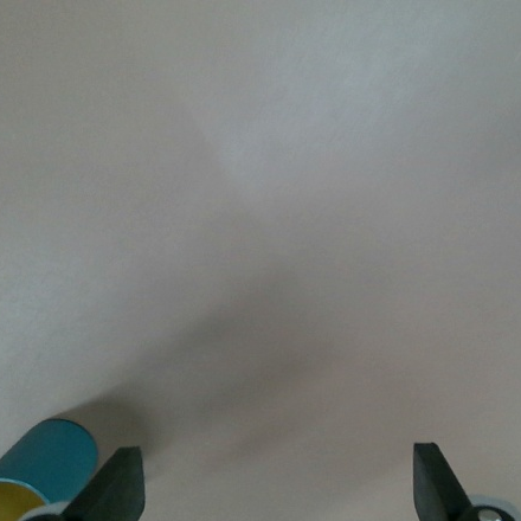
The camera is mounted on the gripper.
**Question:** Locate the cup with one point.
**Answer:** x=25, y=483

